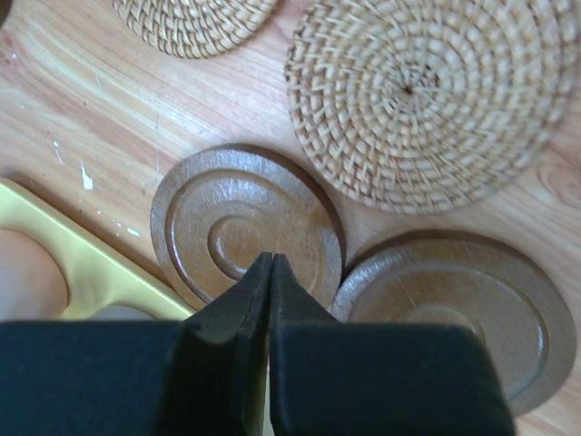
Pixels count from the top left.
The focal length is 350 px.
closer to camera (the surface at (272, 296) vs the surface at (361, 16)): the surface at (272, 296)
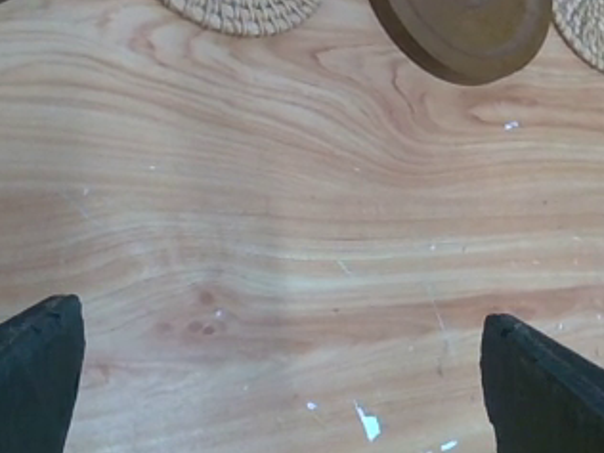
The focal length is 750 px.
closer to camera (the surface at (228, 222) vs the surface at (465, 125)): the surface at (228, 222)
